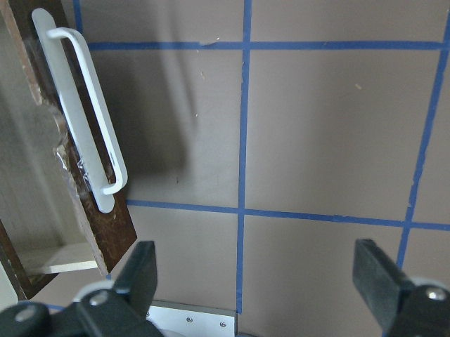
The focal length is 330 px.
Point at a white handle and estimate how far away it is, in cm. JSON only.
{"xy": [49, 34], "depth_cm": 30.8}
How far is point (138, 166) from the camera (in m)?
0.510
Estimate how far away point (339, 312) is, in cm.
52.8
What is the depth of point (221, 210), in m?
0.508
